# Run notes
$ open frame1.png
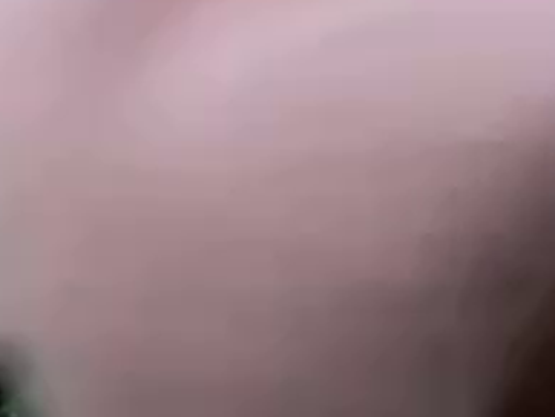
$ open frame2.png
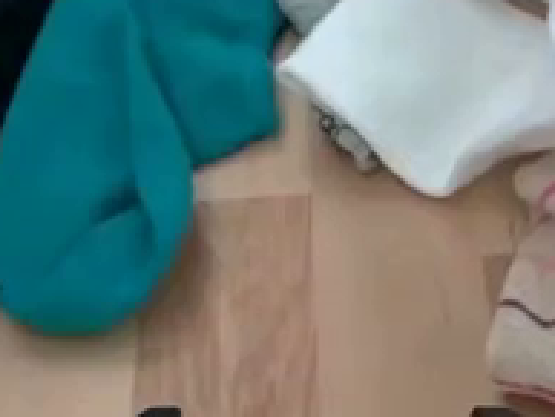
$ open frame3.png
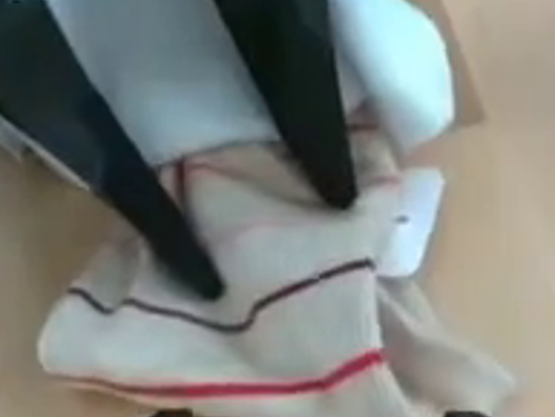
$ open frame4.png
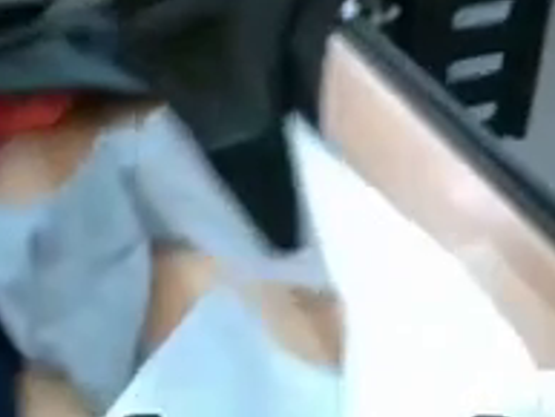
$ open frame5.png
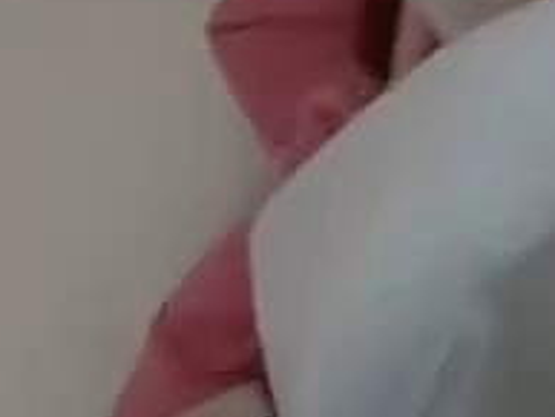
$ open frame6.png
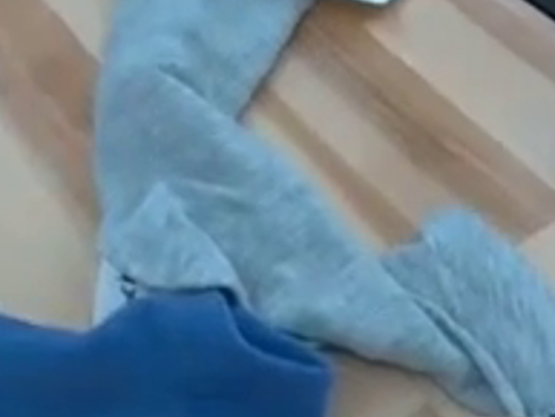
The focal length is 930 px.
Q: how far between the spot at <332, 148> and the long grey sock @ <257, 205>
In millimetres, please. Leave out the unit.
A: 49
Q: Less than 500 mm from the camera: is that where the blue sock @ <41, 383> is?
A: yes
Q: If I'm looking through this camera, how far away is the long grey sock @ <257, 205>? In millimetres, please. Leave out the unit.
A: 281
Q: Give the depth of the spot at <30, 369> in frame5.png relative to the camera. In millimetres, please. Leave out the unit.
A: 223
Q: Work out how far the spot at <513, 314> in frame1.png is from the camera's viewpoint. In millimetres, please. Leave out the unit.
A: 60
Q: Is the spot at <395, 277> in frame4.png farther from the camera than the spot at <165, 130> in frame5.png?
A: yes
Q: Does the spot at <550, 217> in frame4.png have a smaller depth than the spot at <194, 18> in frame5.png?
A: no
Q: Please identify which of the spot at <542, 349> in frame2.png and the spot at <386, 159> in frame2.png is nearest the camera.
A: spot at <542, 349> in frame2.png
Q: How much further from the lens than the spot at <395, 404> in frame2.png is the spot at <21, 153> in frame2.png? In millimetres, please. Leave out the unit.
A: 36
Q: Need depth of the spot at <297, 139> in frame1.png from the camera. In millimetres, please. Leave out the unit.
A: 60
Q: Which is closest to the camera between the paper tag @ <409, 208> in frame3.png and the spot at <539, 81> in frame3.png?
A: paper tag @ <409, 208> in frame3.png
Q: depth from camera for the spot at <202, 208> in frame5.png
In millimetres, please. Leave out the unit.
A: 208
